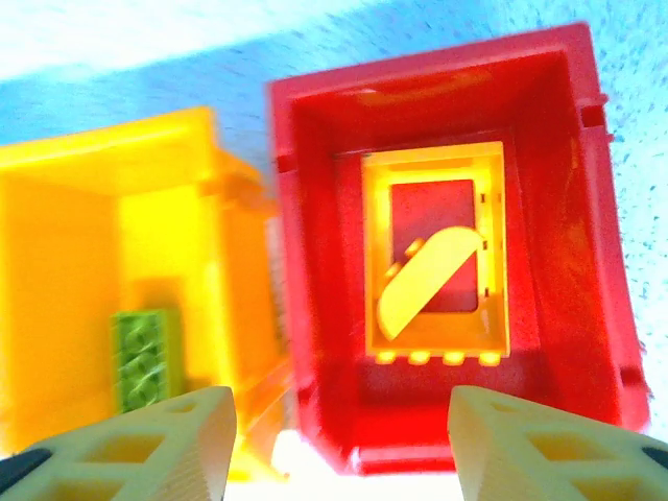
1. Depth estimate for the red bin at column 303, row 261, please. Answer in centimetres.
It's about 15.7 cm away.
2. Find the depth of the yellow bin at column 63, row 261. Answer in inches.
Roughly 8.5 in from the viewpoint.
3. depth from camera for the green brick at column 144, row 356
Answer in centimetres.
Roughly 23.0 cm from the viewpoint.
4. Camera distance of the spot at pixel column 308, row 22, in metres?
Somewhere near 0.243 m.
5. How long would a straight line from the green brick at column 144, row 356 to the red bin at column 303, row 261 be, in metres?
The distance is about 0.132 m.
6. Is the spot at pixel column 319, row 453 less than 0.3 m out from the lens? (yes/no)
yes
